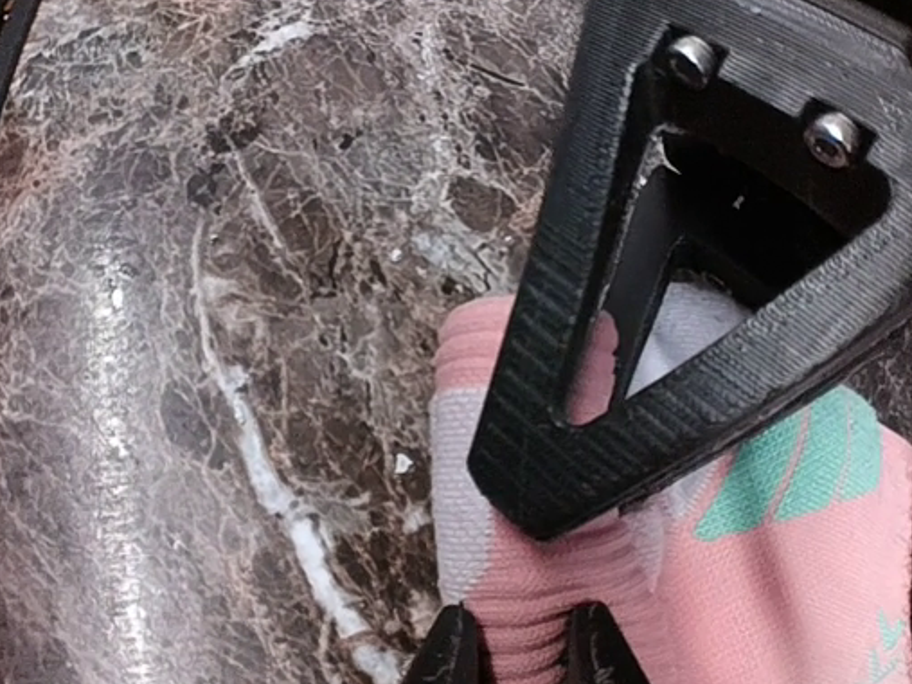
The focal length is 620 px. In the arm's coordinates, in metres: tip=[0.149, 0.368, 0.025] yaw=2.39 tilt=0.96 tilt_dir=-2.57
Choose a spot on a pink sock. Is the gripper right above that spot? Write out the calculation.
Pink sock: at (756, 584)
Going straight down, the gripper lands at: (523, 632)
Gap right in the picture ~ 0.053 m
Gap up in the picture ~ 0.006 m
Picture right, in the arm's axes = (cos(yaw), sin(yaw)) = (cos(2.39), sin(2.39)) = (-0.731, 0.683)
Picture up, in the arm's axes = (-sin(yaw), cos(yaw)) = (-0.683, -0.731)
Move = gap right * picture right + gap up * picture up = 0.053 * (-0.731, 0.683) + 0.006 * (-0.683, -0.731) = (-0.043, 0.032) m
New position = tip + move = (0.149, 0.368) + (-0.043, 0.032) = (0.106, 0.400) m
Distance to move = sqrt((-0.043)**2 + 0.032**2) = 0.054 m
Lined up (within 0.02 m)? 0.054 >= 0.02, so no
